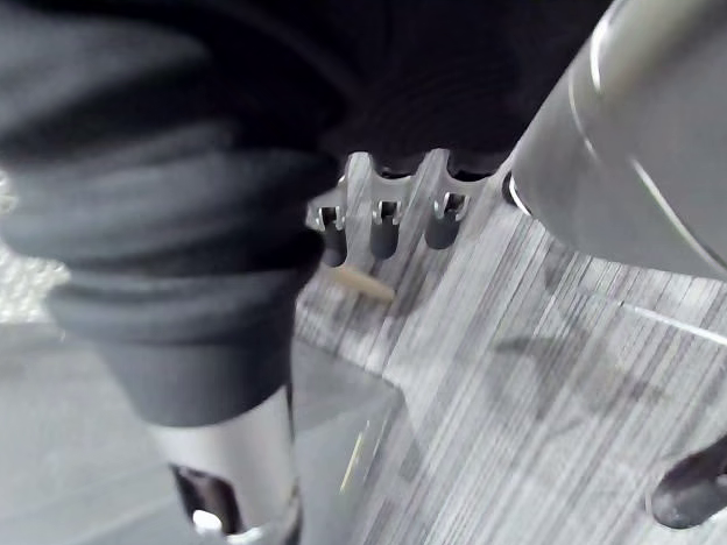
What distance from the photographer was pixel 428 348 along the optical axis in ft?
1.95

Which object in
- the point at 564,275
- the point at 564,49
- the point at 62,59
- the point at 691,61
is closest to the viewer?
the point at 62,59

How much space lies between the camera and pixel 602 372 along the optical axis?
20.59 inches

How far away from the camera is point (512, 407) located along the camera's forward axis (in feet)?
1.81

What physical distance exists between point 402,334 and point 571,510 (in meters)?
0.36

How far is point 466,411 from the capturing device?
0.57 meters

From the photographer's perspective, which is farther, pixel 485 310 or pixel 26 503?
pixel 485 310

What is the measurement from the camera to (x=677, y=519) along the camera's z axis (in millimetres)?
450

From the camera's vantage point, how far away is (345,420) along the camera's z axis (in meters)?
0.46

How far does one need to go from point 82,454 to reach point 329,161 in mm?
329

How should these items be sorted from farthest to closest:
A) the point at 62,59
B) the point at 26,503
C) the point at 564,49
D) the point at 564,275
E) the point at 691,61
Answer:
the point at 564,275
the point at 26,503
the point at 691,61
the point at 564,49
the point at 62,59

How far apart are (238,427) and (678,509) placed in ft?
2.10

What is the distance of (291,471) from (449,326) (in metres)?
0.54

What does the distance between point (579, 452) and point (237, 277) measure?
2.094ft

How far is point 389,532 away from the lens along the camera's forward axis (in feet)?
1.93

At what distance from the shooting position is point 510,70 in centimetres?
7.1

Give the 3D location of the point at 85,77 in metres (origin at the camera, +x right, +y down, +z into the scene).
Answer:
(-0.029, -0.021, 0.037)

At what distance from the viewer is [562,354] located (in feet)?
1.77

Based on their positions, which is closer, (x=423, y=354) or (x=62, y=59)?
(x=62, y=59)

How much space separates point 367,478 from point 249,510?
62.3 cm

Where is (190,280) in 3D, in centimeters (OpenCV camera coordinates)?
(-2.6, 0.1, 5.2)

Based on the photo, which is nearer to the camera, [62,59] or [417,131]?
[62,59]

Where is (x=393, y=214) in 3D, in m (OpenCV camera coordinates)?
(0.014, -0.027, 0.167)
